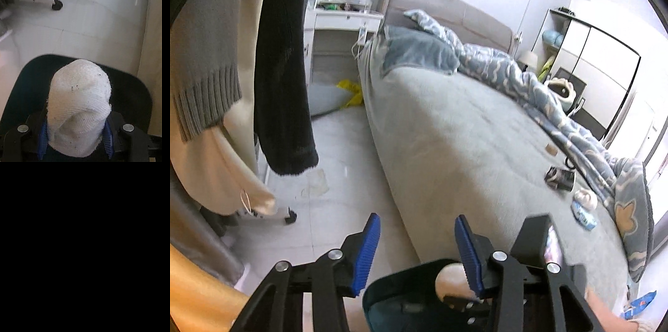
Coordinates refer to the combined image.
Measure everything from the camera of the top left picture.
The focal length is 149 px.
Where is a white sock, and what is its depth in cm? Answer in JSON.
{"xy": [78, 106], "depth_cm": 8.1}
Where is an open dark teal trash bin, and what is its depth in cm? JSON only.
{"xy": [17, 92], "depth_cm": 22.6}
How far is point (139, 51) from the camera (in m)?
0.511
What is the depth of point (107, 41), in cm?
55.0
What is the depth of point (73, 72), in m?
0.100
